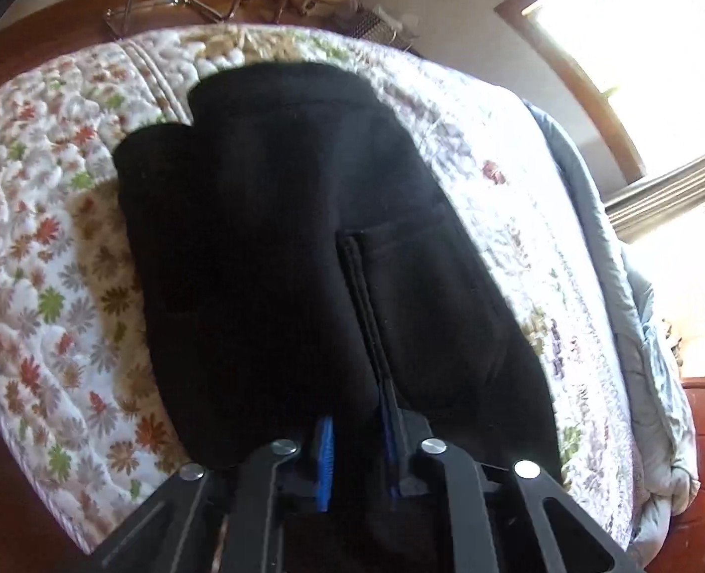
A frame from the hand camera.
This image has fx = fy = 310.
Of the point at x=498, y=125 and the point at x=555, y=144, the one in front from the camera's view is the point at x=498, y=125.
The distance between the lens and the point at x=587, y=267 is 77.7 cm.
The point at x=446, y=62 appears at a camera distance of 153.7 cm.
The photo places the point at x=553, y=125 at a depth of 104.2 cm.
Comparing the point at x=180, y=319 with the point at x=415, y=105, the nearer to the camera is the point at x=180, y=319.
